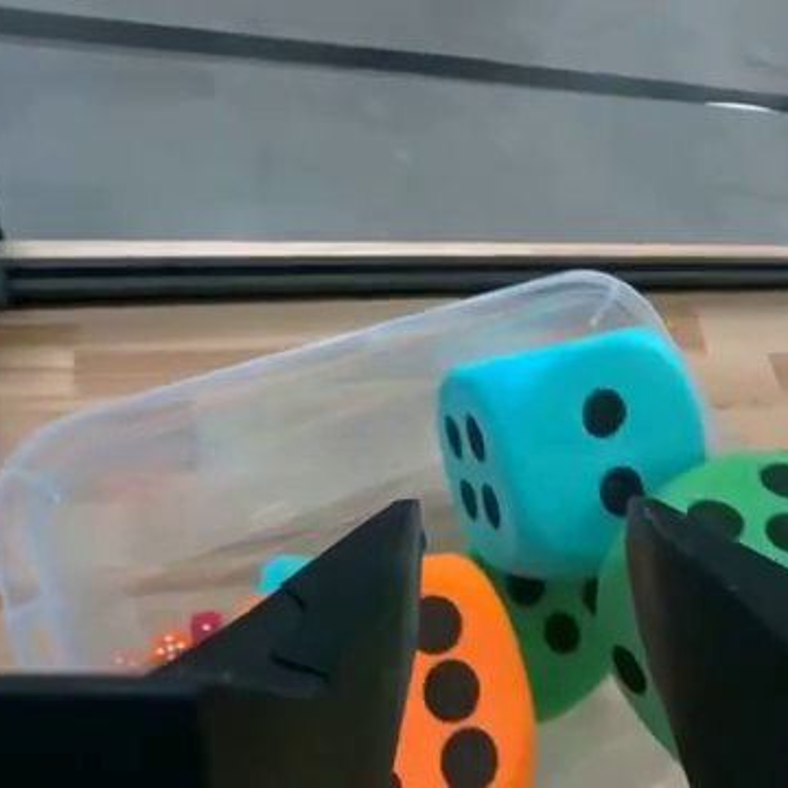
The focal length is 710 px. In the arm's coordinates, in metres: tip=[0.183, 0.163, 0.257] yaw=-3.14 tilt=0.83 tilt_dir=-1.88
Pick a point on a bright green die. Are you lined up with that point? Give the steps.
Bright green die: pixel (778, 502)
Spot straight below the gripper: (314, 660)
Gap right in the image: about 0.112 m
Gap up in the image: about 0.033 m
Image right, in the arm's axes = (cos(yaw), sin(yaw)) = (cos(-3.14), sin(-3.14)) = (-1.000, -0.002)
Image up, in the arm's axes = (-sin(yaw), cos(yaw)) = (0.002, -1.000)
Move = gap right * image right + gap up * image up = 0.112 * (-1.000, -0.002) + 0.033 * (0.002, -1.000) = (-0.112, -0.033) m
Goal = tip + move = (0.183, 0.163) + (-0.112, -0.033) = (0.071, 0.130) m
Length of the move = sqrt((-0.112)^2 + (-0.033)^2) = 0.117 m
Lined up (within 0.02 m)? 0.117 >= 0.02, so no
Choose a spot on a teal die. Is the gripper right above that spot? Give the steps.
Teal die: pixel (570, 419)
Spot straight below the gripper: (314, 660)
Gap right in the image: about 0.059 m
Gap up in the image: about 0.066 m
Image right, in the arm's axes = (cos(yaw), sin(yaw)) = (cos(-3.14), sin(-3.14)) = (-1.000, -0.002)
Image up, in the arm's axes = (-sin(yaw), cos(yaw)) = (0.002, -1.000)
Move = gap right * image right + gap up * image up = 0.059 * (-1.000, -0.002) + 0.066 * (0.002, -1.000) = (-0.059, -0.066) m
Goal = tip + move = (0.183, 0.163) + (-0.059, -0.066) = (0.124, 0.097) m
Length of the move = sqrt((-0.059)^2 + (-0.066)^2) = 0.089 m
Lined up (within 0.02 m)? 0.089 >= 0.02, so no
